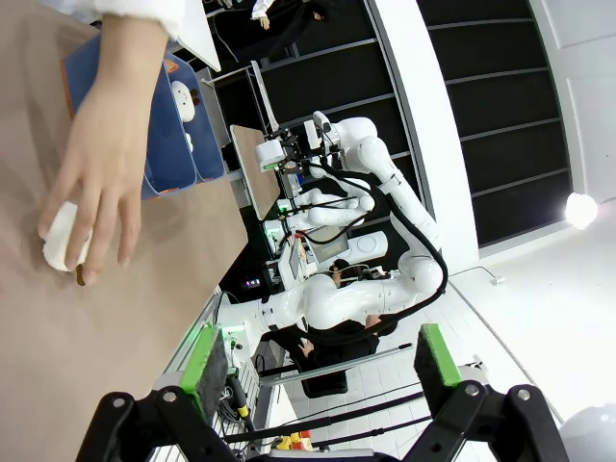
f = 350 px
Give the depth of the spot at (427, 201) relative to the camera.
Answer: around 141.4 inches
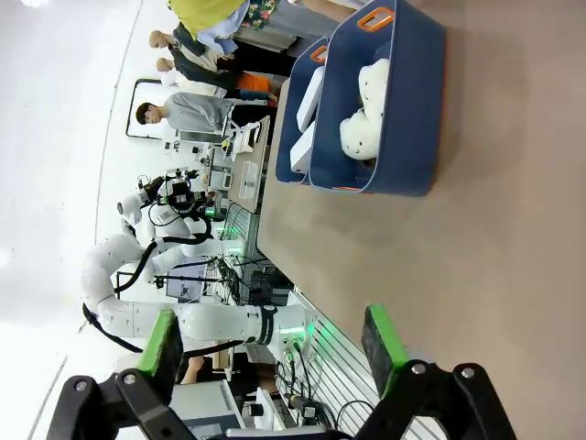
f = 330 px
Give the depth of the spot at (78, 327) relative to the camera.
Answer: around 172.1 inches
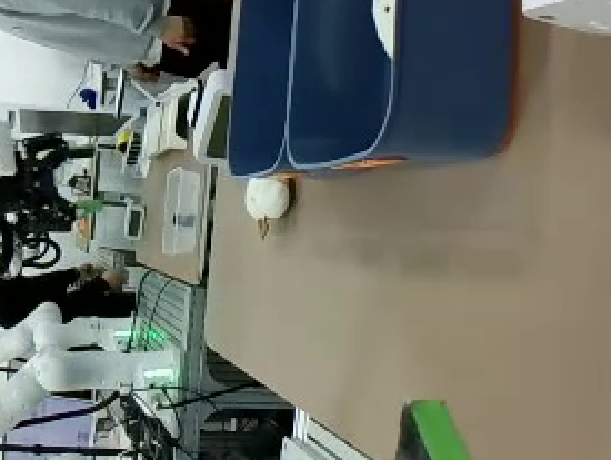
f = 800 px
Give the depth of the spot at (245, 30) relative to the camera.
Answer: around 33.6 inches
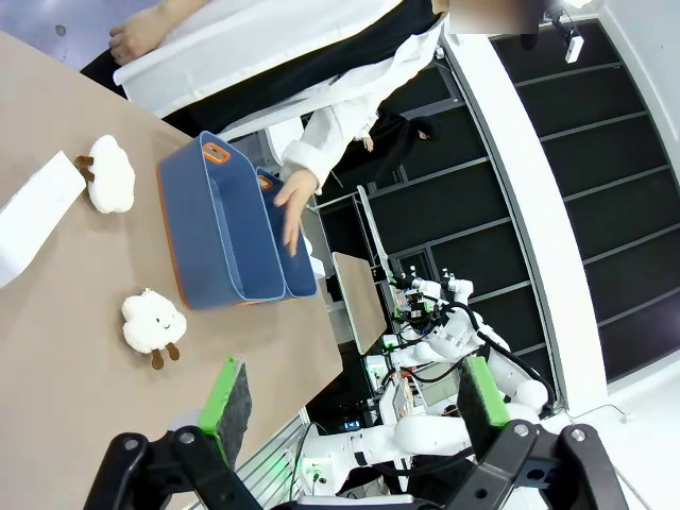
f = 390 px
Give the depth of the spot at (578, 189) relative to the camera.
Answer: around 125.7 inches
